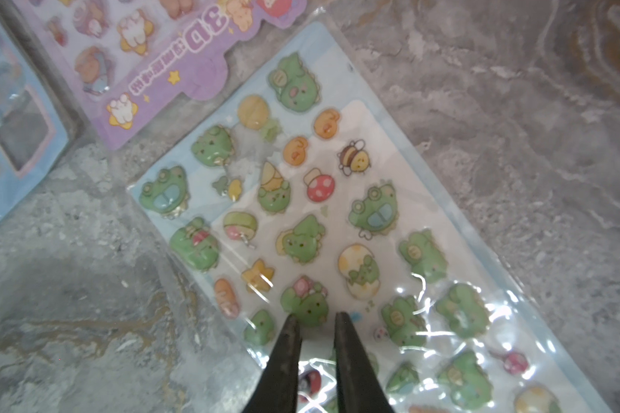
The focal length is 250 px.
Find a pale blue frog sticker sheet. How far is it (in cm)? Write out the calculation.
Pixel: (345, 230)
Edges: (260, 364), (462, 215)
Span in the image = √((462 - 260)² + (364 - 215)²) = 251 px
Actual span ≈ 9.8 cm
Distance = focal length · actual span / span in the image = 250 · 9.8 / 251 = 9.8 cm
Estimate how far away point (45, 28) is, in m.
0.103
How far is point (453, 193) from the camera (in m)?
0.094
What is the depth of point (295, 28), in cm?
9.5
